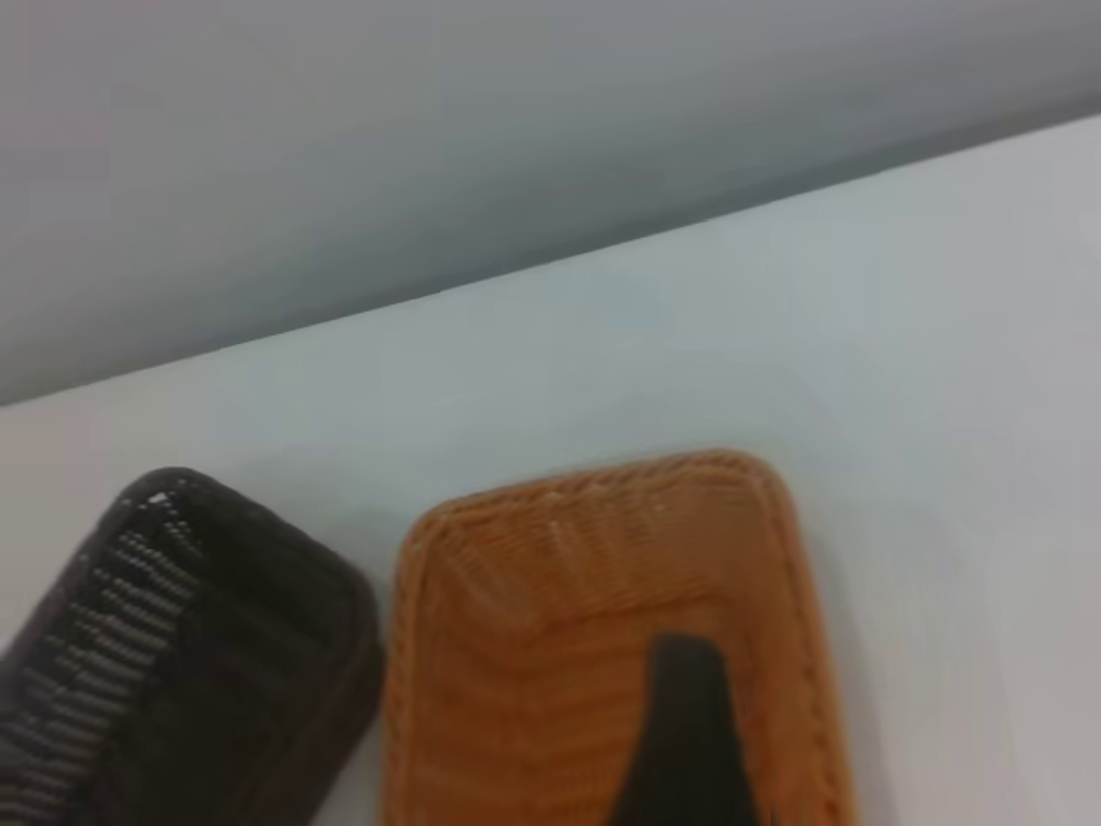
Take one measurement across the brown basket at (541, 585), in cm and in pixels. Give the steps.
True size ≈ 20.1 cm
Opposite edges: (393, 638), (823, 638)
Apparent size = 823 − 393 = 430 px
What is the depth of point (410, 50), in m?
0.647
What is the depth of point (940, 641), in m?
0.503
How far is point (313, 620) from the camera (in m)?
0.595
